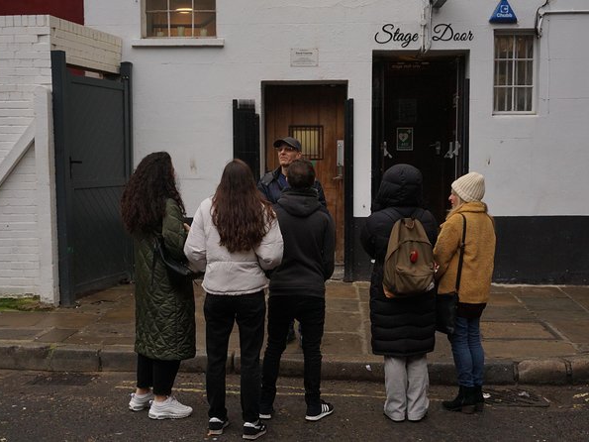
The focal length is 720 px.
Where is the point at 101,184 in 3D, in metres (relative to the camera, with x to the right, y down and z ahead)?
(-2.26, -0.42, 8.50)

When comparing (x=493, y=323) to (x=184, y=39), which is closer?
(x=493, y=323)

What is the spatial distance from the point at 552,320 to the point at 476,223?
2885mm

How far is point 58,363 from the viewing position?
6.29m

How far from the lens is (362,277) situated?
9077 mm

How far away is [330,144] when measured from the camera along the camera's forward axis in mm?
9456

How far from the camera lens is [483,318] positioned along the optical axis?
24.4 ft

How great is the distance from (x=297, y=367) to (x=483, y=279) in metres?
1.86

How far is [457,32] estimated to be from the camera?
28.5 feet

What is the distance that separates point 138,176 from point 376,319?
1.89m

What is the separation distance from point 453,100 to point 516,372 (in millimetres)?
4467

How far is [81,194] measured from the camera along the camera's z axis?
813 cm

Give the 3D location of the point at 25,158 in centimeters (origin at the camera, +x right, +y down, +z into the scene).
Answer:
(-289, -68, 781)

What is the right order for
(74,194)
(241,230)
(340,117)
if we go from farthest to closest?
(340,117) → (74,194) → (241,230)

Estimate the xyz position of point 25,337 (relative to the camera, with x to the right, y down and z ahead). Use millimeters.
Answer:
(-2469, 1067, 6668)

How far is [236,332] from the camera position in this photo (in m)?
6.96

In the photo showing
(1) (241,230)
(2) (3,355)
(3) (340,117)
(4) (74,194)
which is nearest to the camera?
(1) (241,230)

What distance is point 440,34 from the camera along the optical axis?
869cm

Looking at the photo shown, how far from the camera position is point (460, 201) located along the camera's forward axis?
5116 millimetres

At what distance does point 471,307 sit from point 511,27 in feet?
15.9

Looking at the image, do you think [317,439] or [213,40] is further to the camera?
[213,40]

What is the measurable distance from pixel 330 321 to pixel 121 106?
12.5 feet

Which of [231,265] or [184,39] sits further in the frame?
[184,39]
